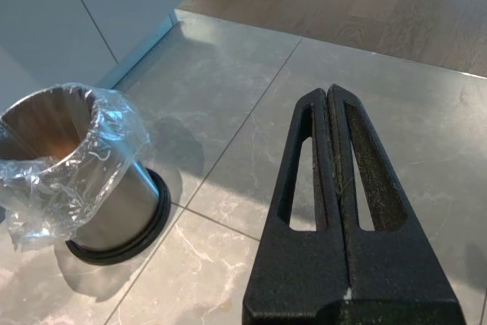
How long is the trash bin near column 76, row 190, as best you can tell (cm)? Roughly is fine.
34 cm.
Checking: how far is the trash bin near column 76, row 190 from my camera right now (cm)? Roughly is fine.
60 cm.
